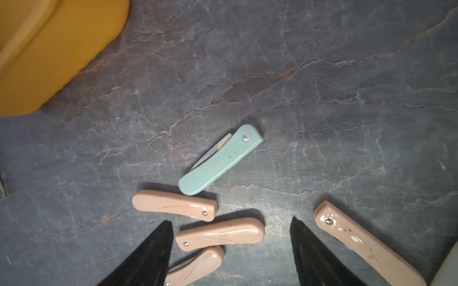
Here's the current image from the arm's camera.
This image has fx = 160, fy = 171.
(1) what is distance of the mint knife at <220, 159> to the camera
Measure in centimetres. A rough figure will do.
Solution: 15 cm
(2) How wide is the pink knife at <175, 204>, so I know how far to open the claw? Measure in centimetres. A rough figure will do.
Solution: 2 cm
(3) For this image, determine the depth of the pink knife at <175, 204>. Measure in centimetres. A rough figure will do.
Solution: 17 cm
